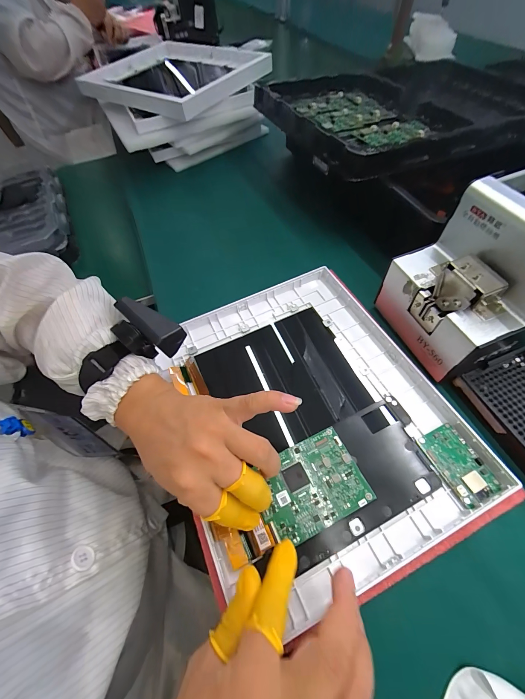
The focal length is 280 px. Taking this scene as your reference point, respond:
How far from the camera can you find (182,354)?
13.41 inches

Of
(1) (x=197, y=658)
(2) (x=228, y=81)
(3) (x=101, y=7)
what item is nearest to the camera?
(1) (x=197, y=658)

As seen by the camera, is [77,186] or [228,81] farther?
[77,186]

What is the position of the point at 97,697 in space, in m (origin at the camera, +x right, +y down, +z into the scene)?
(-0.117, 0.247, 0.197)

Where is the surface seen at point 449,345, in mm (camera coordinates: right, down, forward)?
(181, -4, 269)

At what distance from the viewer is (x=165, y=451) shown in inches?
7.96

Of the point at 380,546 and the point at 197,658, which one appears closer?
the point at 197,658

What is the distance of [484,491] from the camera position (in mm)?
244

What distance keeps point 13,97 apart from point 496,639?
1605mm

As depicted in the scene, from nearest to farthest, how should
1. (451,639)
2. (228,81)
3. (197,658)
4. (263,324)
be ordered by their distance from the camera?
(197,658), (451,639), (263,324), (228,81)

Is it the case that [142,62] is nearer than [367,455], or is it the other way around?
[367,455]

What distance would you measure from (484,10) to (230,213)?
1017mm

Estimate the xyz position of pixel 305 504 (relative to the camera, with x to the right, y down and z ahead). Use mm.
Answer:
(37, 135, 242)

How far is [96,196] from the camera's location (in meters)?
0.777

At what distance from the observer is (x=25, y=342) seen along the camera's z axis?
0.268 metres

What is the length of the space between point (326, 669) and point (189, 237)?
32.98 inches

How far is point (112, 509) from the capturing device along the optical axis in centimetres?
28.5

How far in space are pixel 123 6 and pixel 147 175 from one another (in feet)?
5.024

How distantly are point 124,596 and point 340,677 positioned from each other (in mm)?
196

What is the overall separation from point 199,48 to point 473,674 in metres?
1.114

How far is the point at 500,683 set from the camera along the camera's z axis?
0.189 meters

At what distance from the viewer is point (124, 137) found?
0.547m

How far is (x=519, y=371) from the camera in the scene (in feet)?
0.965
